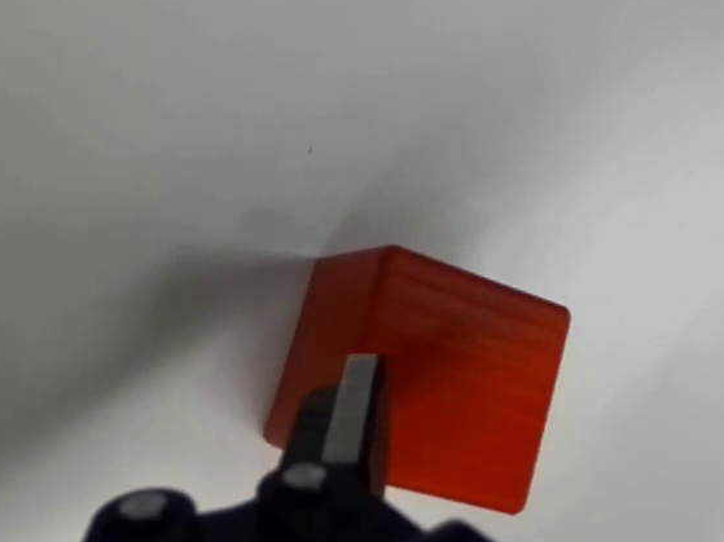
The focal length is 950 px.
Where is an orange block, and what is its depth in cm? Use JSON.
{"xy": [468, 397], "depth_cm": 21.4}
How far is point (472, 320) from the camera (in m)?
0.213
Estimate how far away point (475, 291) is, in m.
0.214
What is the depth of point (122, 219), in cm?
22.2
